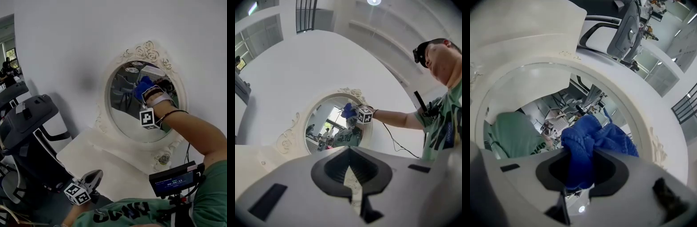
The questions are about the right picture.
1. Does the spot at pixel (x=629, y=144) fall at a range of less than 0.04 meters from the camera? Yes or no?
No.
2. Say which is more distant from the camera: the blue cloth seen at (x=593, y=139) or the spot at pixel (x=572, y=88).
spot at pixel (x=572, y=88)
3. Please report how much more distance separates the camera from the spot at pixel (x=598, y=92) than from the spot at pixel (x=578, y=71). Answer in m.
0.713
4. Depth estimate for the spot at pixel (x=558, y=128), please. Answer in m.
2.624
5. distance from camera to the spot at pixel (x=580, y=86)? Answer in m.
0.955
6. Quick sanity check: the spot at pixel (x=528, y=68) more than 0.2 meters out from the camera? Yes or no?
Yes.
7. what's the real distance the spot at pixel (x=629, y=144) to the blue cloth seen at (x=593, y=139)
Answer in m.
0.060
